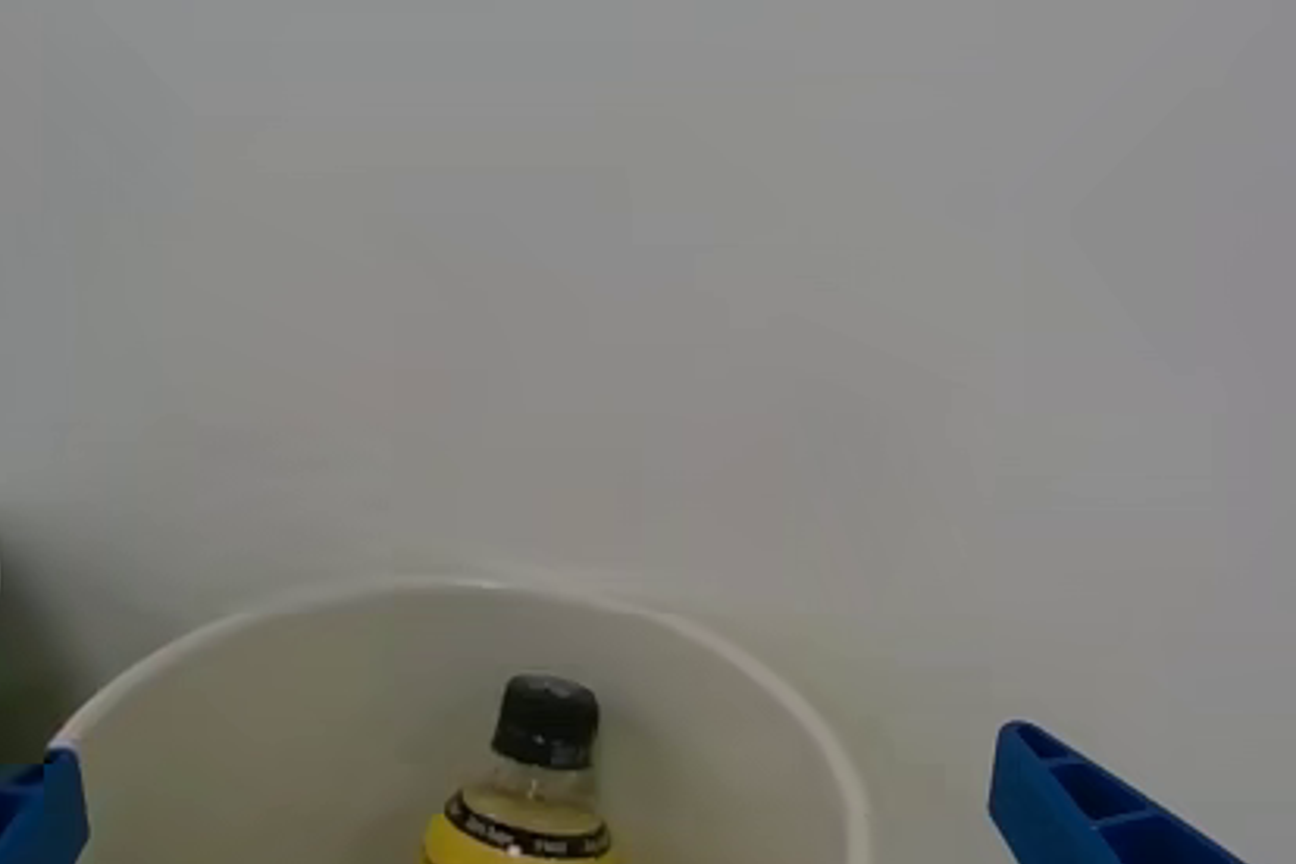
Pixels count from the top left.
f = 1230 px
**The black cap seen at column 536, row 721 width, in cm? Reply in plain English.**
The estimated width of the black cap seen at column 536, row 721 is 2.7cm.

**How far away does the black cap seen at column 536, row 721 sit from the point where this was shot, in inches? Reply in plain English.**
Relative to the camera, the black cap seen at column 536, row 721 sits at a depth of 13.7in.

